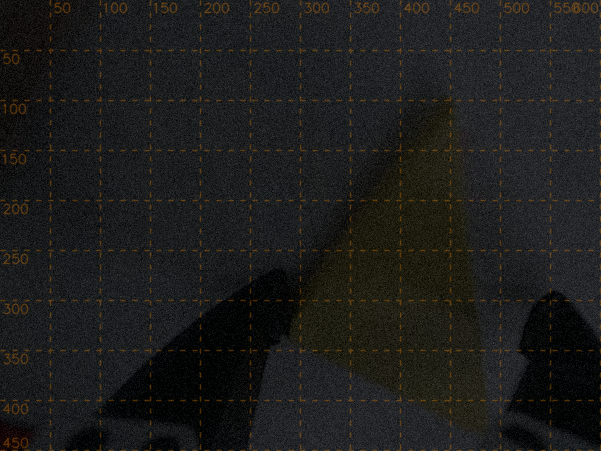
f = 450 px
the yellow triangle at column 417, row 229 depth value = 10.3cm.
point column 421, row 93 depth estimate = 9.4cm.
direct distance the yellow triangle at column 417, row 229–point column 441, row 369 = 4.4cm.
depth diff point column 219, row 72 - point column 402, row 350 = -2.4cm.
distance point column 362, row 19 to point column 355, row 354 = 8.1cm.
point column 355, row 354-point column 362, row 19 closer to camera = Point column 362, row 19.
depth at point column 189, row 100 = 9.8cm.
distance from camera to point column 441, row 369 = 12.2cm.
